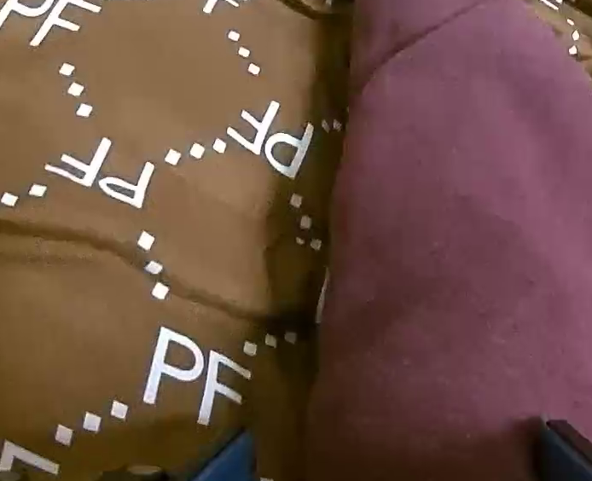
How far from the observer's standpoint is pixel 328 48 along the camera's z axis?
274 mm

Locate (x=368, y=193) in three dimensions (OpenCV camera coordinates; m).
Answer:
(0.022, -0.014, 0.191)

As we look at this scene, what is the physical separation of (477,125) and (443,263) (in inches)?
2.21

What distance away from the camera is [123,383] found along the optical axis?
6.71 inches

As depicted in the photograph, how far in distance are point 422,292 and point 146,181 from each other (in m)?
0.10

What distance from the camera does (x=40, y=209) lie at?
176 mm

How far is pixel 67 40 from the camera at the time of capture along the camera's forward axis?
0.21 m

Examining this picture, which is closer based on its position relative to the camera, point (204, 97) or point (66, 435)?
point (66, 435)

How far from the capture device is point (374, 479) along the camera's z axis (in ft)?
0.48

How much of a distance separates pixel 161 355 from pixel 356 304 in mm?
59

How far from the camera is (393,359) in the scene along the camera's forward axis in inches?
6.20

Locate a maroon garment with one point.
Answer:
[494, 241]

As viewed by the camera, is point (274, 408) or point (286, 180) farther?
point (286, 180)

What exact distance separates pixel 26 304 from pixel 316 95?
0.15m

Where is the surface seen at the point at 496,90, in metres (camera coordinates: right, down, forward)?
(0.069, -0.054, 0.211)

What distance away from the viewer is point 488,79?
213 mm

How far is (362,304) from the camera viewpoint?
173mm

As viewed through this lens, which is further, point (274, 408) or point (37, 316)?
point (274, 408)
